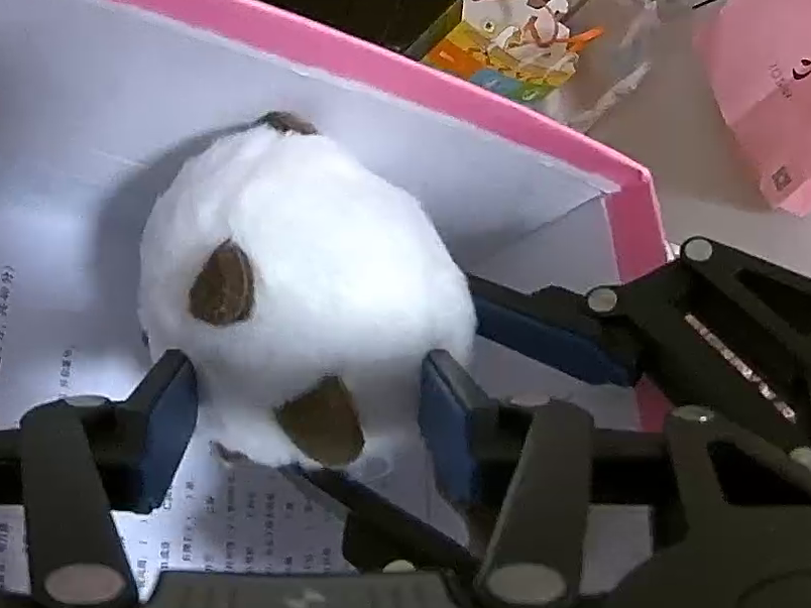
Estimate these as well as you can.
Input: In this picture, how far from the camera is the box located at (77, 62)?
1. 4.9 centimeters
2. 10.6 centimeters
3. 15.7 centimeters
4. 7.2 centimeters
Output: 3
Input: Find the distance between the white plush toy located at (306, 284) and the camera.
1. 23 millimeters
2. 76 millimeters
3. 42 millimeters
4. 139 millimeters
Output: 4
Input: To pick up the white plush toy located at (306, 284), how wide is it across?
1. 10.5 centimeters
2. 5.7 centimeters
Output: 2
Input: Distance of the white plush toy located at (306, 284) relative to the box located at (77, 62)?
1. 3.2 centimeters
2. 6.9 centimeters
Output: 2
